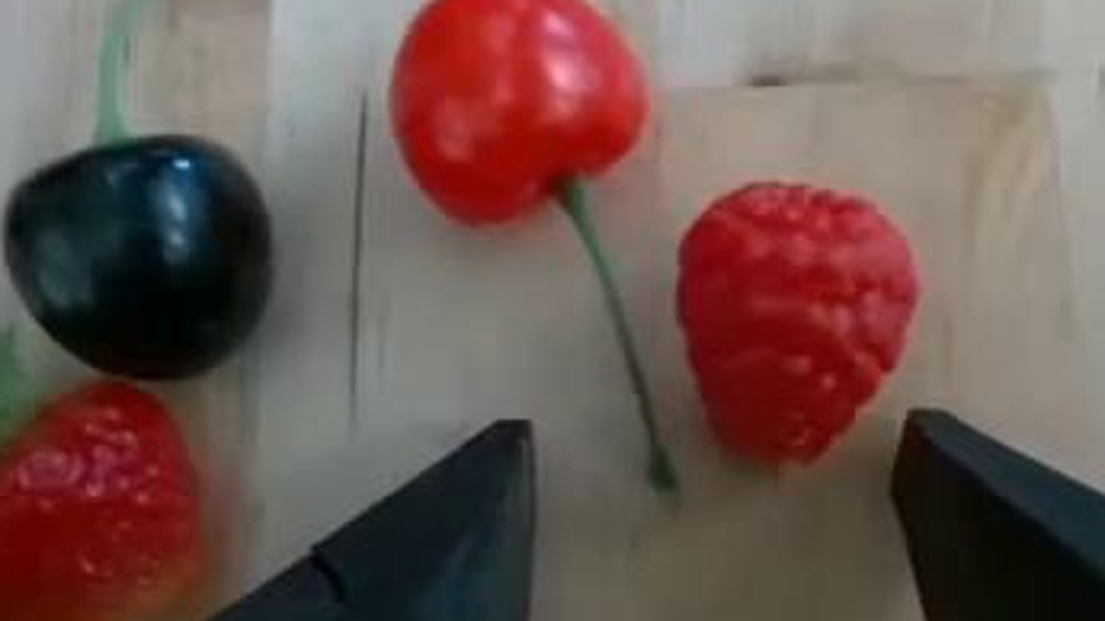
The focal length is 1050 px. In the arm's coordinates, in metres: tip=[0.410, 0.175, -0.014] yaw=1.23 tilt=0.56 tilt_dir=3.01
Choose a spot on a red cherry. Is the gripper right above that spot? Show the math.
Red cherry: at (517, 91)
Going straight down, the gripper lands at: (745, 478)
Offset right in the image ≈ -0.022 m
Offset up in the image ≈ 0.037 m
Image right, in the arm's axes = (cos(yaw), sin(yaw)) = (cos(1.23), sin(1.23)) = (0.334, 0.942)
Image up, in the arm's axes = (-sin(yaw), cos(yaw)) = (-0.942, 0.334)
Move = offset right * image right + offset up * image up = -0.022 * (0.334, 0.942) + 0.037 * (-0.942, 0.334) = (-0.042, -0.008) m
Goal = tip + move = (0.410, 0.175) + (-0.042, -0.008) = (0.368, 0.167) m
Distance to move = sqrt((-0.042)^2 + (-0.008)^2) = 0.043 m
Lined up (within 0.02 m)? 0.043 >= 0.02, so no
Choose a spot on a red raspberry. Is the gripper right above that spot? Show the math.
Red raspberry: at (795, 318)
Going straight down, the gripper lands at: (745, 478)
Offset right in the image ≈ 0.005 m
Offset up in the image ≈ 0.013 m
Image right, in the arm's axes = (cos(yaw), sin(yaw)) = (cos(1.23), sin(1.23)) = (0.334, 0.942)
Image up, in the arm's axes = (-sin(yaw), cos(yaw)) = (-0.942, 0.334)
Move = offset right * image right + offset up * image up = 0.005 * (0.334, 0.942) + 0.013 * (-0.942, 0.334) = (-0.011, 0.009) m
Goal = tip + move = (0.410, 0.175) + (-0.011, 0.009) = (0.399, 0.184) m
Distance to move = sqrt((-0.011)^2 + 0.009^2) = 0.014 m
Lined up (within 0.02 m)? 0.014 < 0.02, so yes
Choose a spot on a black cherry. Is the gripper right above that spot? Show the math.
Black cherry: at (139, 251)
Going straight down, the gripper lands at: (745, 478)
Offset right in the image ≈ -0.057 m
Offset up in the image ≈ 0.021 m
Image right, in the arm's axes = (cos(yaw), sin(yaw)) = (cos(1.23), sin(1.23)) = (0.334, 0.942)
Image up, in the arm's axes = (-sin(yaw), cos(yaw)) = (-0.942, 0.334)
Move = offset right * image right + offset up * image up = -0.057 * (0.334, 0.942) + 0.021 * (-0.942, 0.334) = (-0.039, -0.047) m
Goal = tip + move = (0.410, 0.175) + (-0.039, -0.047) = (0.371, 0.128) m
Distance to move = sqrt((-0.039)^2 + (-0.047)^2) = 0.061 m
Lined up (within 0.02 m)? 0.061 >= 0.02, so no
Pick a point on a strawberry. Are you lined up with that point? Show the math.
Strawberry: at (59, 513)
Going straight down, the gripper lands at: (745, 478)
Offset right in the image ≈ -0.064 m
Offset up in the image ≈ -0.004 m
Image right, in the arm's axes = (cos(yaw), sin(yaw)) = (cos(1.23), sin(1.23)) = (0.334, 0.942)
Image up, in the arm's axes = (-sin(yaw), cos(yaw)) = (-0.942, 0.334)
Move = offset right * image right + offset up * image up = -0.064 * (0.334, 0.942) + (-0.004) * (-0.942, 0.334) = (-0.018, -0.062) m
Goal = tip + move = (0.410, 0.175) + (-0.018, -0.062) = (0.392, 0.113) m
Distance to move = sqrt((-0.018)^2 + (-0.062)^2) = 0.065 m
Lined up (within 0.02 m)? 0.065 >= 0.02, so no
